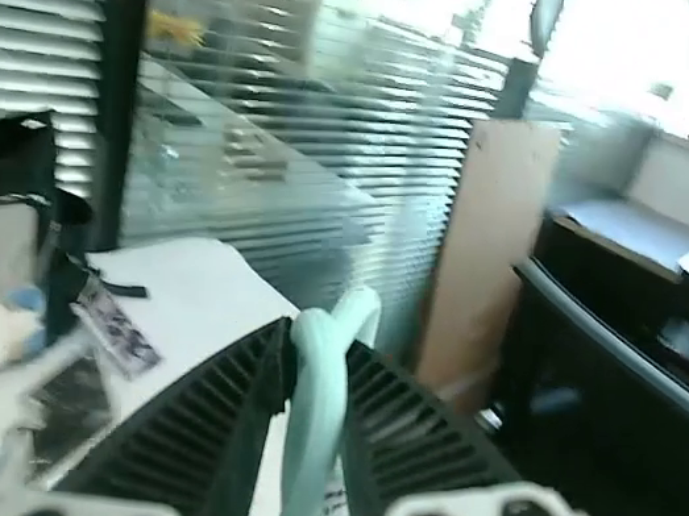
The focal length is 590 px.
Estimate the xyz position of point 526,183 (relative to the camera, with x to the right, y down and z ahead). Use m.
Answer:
(0.420, -0.172, 1.375)

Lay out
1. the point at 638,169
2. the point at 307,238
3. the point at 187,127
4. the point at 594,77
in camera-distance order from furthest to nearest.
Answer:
the point at 638,169 > the point at 594,77 > the point at 307,238 > the point at 187,127

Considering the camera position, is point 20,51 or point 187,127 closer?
point 20,51

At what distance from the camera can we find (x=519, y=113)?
130.1 centimetres

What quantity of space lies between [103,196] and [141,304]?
0.16 meters

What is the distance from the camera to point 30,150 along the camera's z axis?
1.744 feet

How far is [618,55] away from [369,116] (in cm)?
78.7

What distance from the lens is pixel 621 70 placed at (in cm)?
149.1

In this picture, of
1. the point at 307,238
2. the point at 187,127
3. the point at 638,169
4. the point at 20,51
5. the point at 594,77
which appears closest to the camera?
the point at 20,51

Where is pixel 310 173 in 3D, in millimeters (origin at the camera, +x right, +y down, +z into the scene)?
(-59, -146, 1014)

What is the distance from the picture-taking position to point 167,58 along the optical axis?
0.75m

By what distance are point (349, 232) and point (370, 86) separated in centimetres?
28.9

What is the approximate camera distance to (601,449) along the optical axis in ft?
2.20

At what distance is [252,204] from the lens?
0.97 metres

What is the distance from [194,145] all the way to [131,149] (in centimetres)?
10.1

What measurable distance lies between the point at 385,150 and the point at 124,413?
2.271ft

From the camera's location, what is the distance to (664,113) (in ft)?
5.93

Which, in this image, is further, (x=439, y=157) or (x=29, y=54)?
(x=439, y=157)

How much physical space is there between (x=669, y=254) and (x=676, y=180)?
0.42 meters

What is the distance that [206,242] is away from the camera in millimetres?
897

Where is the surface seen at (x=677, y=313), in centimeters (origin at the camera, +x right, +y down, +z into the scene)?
(67.8, 11.3, 123.0)

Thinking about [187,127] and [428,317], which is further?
[428,317]

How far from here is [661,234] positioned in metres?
1.68
